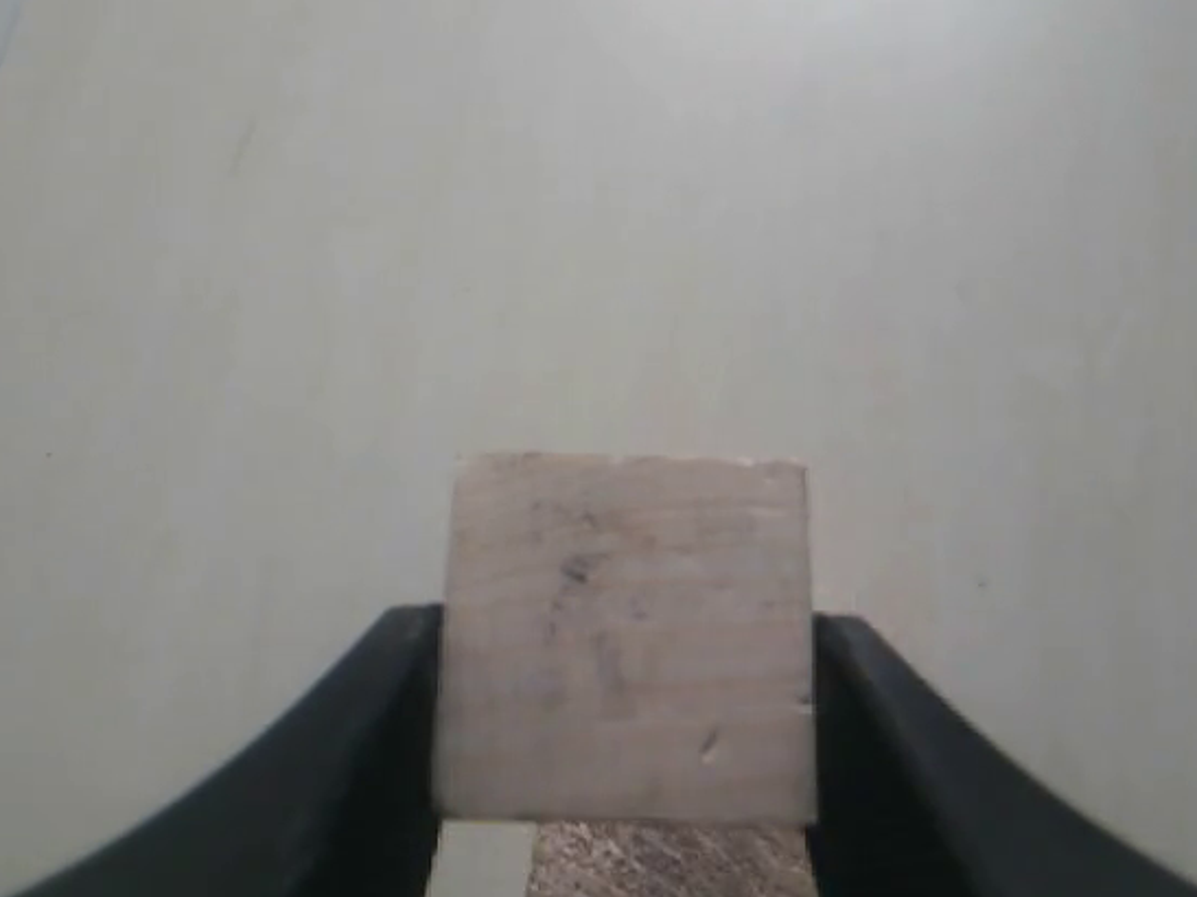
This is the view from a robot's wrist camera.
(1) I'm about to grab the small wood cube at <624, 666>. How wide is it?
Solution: I'd estimate 4 centimeters.
